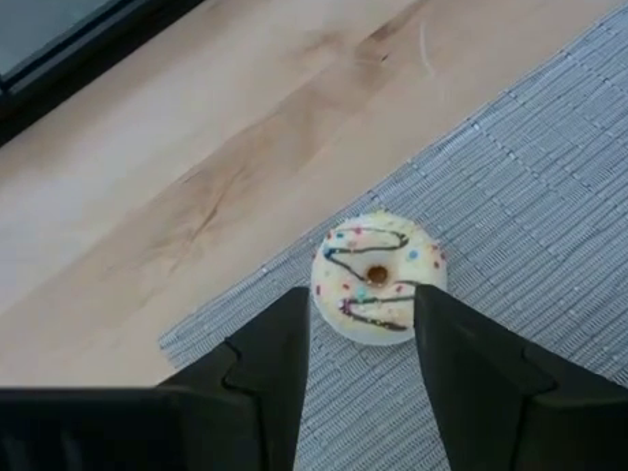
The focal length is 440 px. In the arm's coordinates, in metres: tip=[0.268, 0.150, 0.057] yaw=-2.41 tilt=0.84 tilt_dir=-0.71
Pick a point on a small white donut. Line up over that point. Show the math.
Small white donut: at (378, 276)
Spot straight below the gripper: (376, 352)
Error right in the picture ≈ 0.002 m
Error up in the picture ≈ 0.023 m
Picture right, in the arm's axes = (cos(yaw), sin(yaw)) = (cos(-2.41), sin(-2.41)) = (-0.744, -0.668)
Picture up, in the arm's axes = (-sin(yaw), cos(yaw)) = (0.668, -0.744)
Move = error right * picture right + error up * picture up = 0.002 * (-0.744, -0.668) + 0.023 * (0.668, -0.744) = (0.014, -0.018) m
Goal = tip + move = (0.268, 0.150) + (0.014, -0.018) = (0.282, 0.132) m
Distance to move = sqrt(0.014^2 + (-0.018)^2) = 0.023 m
Already lined up (within 0.02 m)? 0.023 >= 0.02, so no
